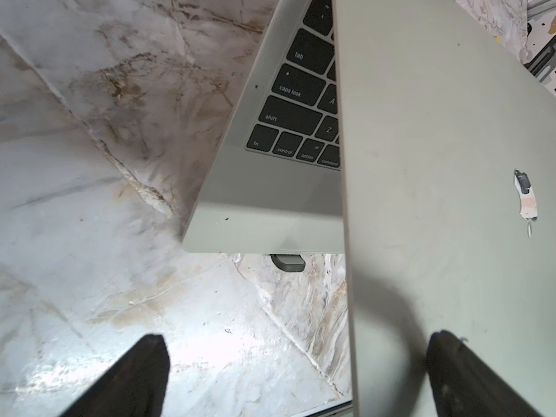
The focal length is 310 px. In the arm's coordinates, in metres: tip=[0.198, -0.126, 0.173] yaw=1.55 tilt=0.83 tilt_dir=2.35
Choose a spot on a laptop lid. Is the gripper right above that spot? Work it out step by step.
Laptop lid: at (459, 174)
Going straight down, the gripper lands at: (301, 349)
Error right in the image ≈ 0.079 m
Error up in the image ≈ 0.055 m
Image right, in the arm's axes = (cos(yaw), sin(yaw)) = (cos(1.55), sin(1.55)) = (0.021, 1.000)
Image up, in the arm's axes = (-sin(yaw), cos(yaw)) = (-1.000, 0.021)
Move = error right × image right + error up × image up = 0.079 × (0.021, 1.000) + 0.055 × (-1.000, 0.021) = (-0.053, 0.080) m
New position = tip + move = (0.198, -0.126) + (-0.053, 0.080) = (0.145, -0.046) m
Length of the move = √((-0.053)² + 0.080²) = 0.096 m
Lined up (within 0.02 m)? 0.096 ≥ 0.02, so no
